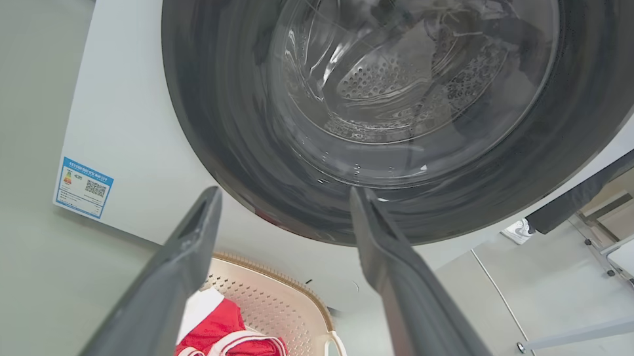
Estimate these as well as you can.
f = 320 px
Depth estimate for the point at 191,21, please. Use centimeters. The camera is 29.1cm from the point at 191,21.
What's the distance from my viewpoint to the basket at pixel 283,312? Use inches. About 20.2in.
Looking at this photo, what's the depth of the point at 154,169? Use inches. Depth: 16.4in.
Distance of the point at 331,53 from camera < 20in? Yes
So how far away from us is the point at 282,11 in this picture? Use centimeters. The depth is 30.5cm.
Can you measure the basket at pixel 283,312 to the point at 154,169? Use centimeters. 30.1cm or so.
